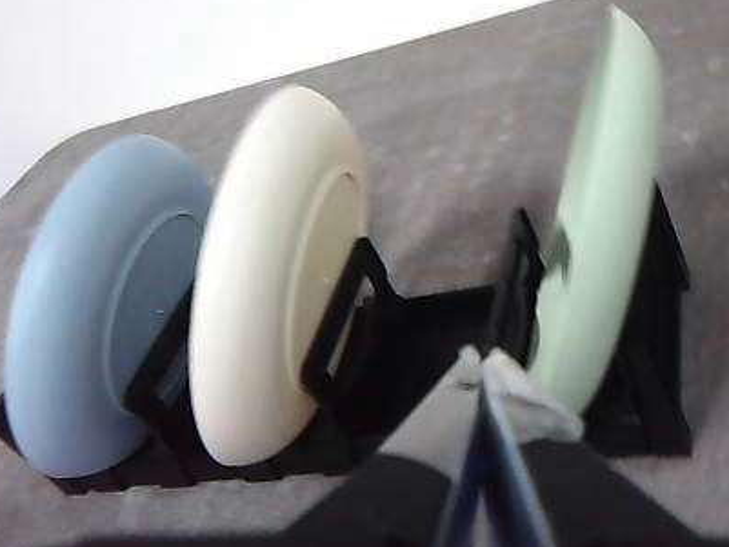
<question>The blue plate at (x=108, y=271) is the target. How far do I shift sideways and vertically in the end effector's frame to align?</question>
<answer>You'd move 192 millimetres to the left and 106 millimetres down.</answer>
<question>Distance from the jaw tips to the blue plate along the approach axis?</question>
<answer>Something like 269 millimetres.</answer>
